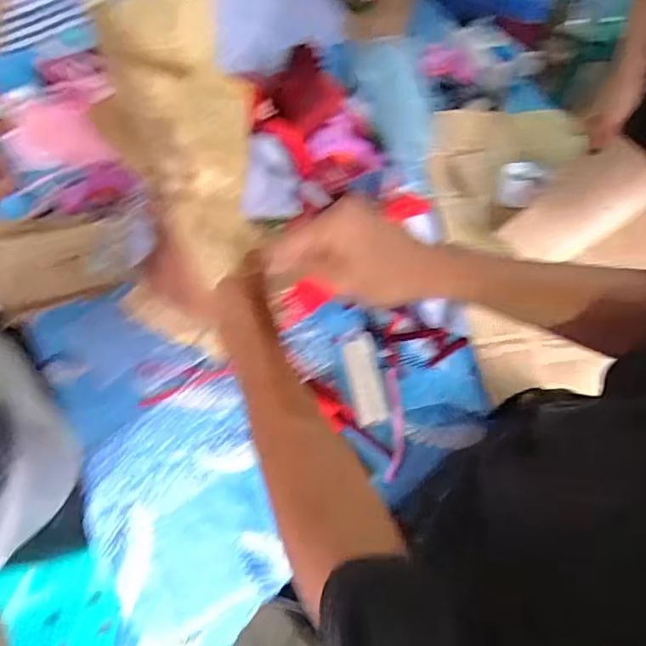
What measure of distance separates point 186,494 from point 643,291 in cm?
53.7

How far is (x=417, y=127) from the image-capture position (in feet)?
2.875

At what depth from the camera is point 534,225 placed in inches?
30.49

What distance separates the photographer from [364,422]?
70.2 centimetres

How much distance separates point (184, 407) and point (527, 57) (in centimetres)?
77.2

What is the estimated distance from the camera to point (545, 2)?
4.695 ft

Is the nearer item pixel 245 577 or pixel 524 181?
pixel 245 577

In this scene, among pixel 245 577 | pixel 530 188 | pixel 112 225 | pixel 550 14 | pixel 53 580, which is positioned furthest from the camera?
pixel 550 14

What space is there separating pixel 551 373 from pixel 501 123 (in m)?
0.425

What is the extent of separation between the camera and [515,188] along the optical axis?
2.652 ft

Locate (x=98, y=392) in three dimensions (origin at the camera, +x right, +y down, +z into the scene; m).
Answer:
(-0.295, 0.091, 0.727)

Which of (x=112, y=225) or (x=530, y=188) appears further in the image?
(x=530, y=188)

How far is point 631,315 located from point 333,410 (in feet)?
1.286

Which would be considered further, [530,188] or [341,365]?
[530,188]

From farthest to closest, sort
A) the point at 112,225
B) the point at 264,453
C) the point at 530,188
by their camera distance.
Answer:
the point at 530,188, the point at 112,225, the point at 264,453

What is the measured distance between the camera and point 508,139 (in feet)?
2.946

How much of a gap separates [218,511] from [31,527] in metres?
0.203

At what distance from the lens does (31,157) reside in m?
0.863

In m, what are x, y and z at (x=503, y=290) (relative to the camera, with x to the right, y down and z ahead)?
(0.129, -0.023, 0.395)

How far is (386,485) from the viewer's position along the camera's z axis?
0.674m

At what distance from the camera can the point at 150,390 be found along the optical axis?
73.4 cm

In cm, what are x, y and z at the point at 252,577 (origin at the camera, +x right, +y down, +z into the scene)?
(-8.3, 29.8, 64.9)

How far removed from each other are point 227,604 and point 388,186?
61.1 cm
